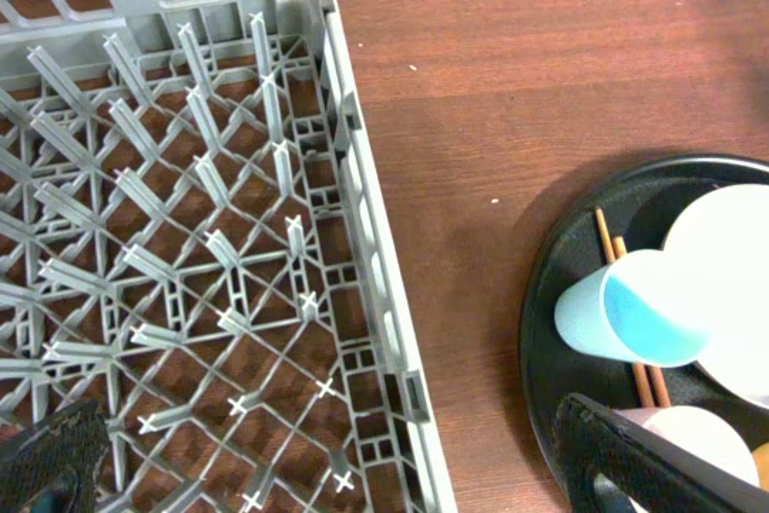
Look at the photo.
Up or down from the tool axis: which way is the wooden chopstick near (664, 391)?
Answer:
Down.
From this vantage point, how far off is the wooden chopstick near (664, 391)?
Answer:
0.367 metres.
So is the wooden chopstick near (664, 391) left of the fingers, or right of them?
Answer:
Right.
